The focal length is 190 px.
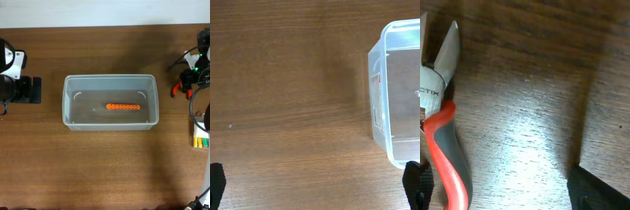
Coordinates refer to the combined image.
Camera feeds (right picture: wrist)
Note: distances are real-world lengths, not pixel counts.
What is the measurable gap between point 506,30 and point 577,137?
0.183 ft

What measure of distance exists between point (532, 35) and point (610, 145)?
2.49 inches

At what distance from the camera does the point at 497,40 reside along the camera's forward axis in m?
0.06

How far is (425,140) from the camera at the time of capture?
81mm

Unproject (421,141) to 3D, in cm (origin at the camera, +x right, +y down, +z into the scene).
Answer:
(-4.7, 1.7, 8.1)

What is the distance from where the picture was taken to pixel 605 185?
0.07m

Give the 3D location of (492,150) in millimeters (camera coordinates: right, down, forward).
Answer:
(-16, 21, 88)

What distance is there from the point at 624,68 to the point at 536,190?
7.5cm

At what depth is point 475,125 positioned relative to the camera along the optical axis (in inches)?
3.11

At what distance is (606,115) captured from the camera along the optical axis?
0.274ft

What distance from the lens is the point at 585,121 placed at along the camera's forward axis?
0.08 metres

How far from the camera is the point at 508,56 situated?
0.213ft

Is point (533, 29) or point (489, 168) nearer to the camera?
point (533, 29)

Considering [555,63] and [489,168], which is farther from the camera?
[489,168]

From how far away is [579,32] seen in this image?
6.4 centimetres

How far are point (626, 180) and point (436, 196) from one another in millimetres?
105
